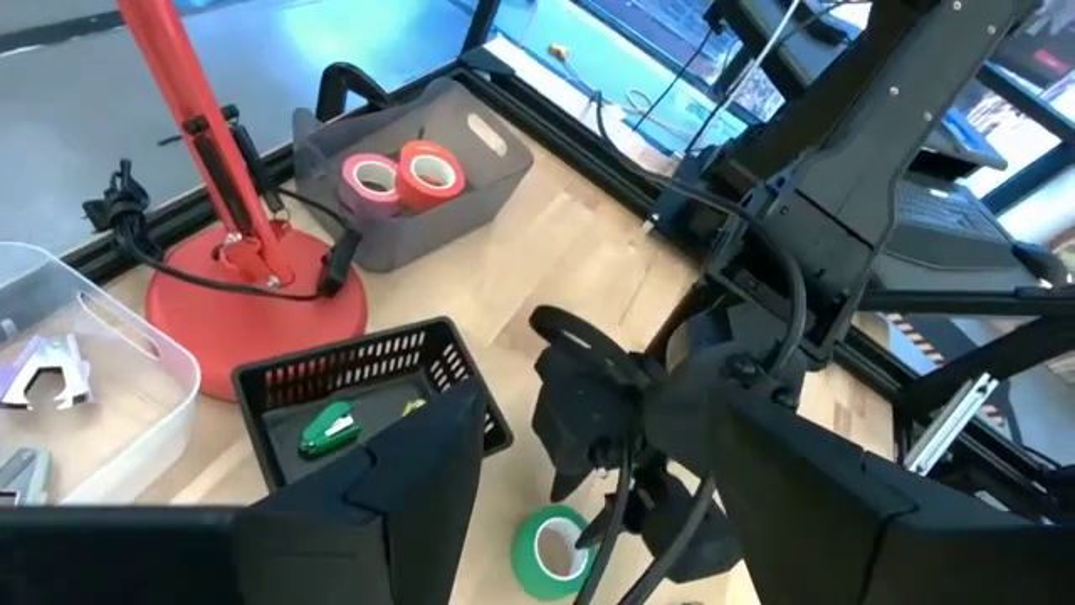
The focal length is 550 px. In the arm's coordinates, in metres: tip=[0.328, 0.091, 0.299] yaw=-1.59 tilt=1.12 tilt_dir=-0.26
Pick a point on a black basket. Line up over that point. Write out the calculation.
Black basket: at (361, 373)
Spot straight below the gripper: below the picture
Error right in the picture ~ -0.024 m
Error up in the picture ~ 0.172 m
Picture right, in the arm's axes = (cos(yaw), sin(yaw)) = (cos(-1.59), sin(-1.59)) = (-0.019, -1.000)
Picture up, in the arm's axes = (-sin(yaw), cos(yaw)) = (1.000, -0.019)
Move = error right * picture right + error up * picture up = -0.024 * (-0.019, -1.000) + 0.172 * (1.000, -0.019) = (0.172, 0.021) m
Target = tip + move = (0.328, 0.091) + (0.172, 0.021) = (0.500, 0.112) m
Length of the move = sqrt(0.172**2 + 0.021**2) = 0.173 m
Lined up before moving (within 0.02 m)? 0.173 >= 0.02, so no
